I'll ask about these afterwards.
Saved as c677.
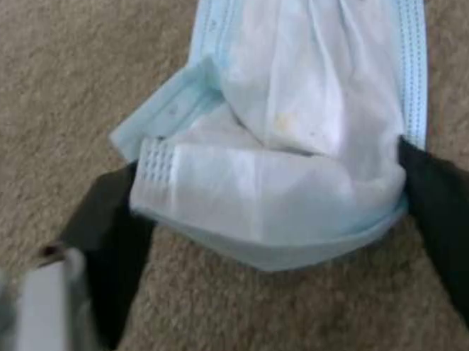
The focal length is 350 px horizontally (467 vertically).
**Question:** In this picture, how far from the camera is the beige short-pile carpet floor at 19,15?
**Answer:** 184 mm.

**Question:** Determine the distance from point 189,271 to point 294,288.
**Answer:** 41 mm.

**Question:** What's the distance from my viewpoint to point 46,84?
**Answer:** 165 mm.

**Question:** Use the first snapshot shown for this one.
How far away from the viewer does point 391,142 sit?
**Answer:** 123 mm.

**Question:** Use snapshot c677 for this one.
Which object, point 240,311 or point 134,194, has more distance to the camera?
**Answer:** Point 240,311.

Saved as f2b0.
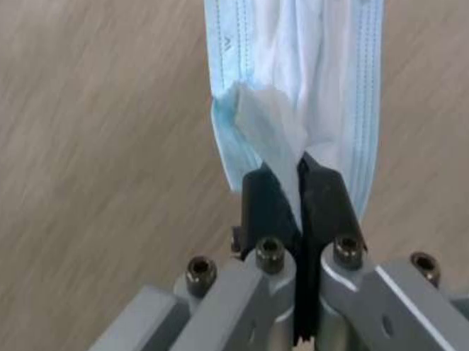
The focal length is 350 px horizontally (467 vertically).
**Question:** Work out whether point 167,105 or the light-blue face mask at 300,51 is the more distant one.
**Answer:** Point 167,105.

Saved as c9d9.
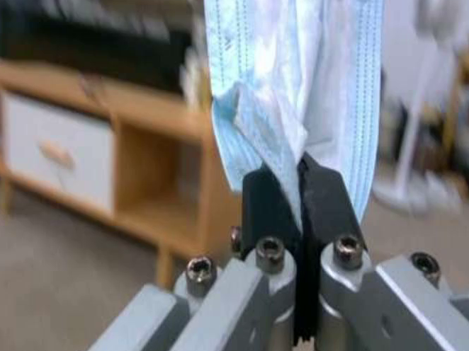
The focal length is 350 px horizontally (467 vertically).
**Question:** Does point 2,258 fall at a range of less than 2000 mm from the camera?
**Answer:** Yes.

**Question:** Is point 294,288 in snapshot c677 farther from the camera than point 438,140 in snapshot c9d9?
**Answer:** No.

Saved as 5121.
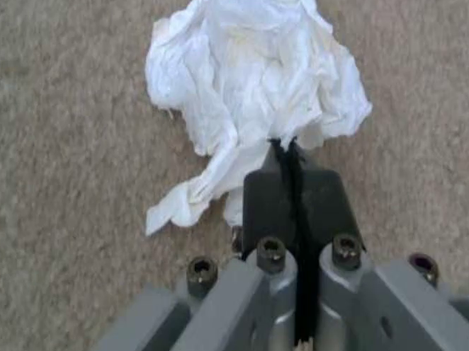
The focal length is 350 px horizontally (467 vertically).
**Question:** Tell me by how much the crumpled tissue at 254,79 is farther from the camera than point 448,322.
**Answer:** 81 mm.

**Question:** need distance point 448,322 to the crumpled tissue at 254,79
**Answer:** 103 mm.

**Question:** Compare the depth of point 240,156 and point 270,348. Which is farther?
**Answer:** Point 240,156.

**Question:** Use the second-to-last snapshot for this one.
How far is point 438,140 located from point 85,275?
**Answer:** 2542 mm.

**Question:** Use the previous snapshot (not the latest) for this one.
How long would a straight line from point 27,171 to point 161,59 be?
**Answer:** 510 mm.

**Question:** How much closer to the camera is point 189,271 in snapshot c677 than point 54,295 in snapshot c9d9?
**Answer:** 826 mm.

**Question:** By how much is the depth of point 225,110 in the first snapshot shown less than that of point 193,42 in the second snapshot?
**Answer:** 155 mm.

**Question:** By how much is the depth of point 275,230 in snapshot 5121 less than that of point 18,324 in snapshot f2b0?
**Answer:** 98 mm.

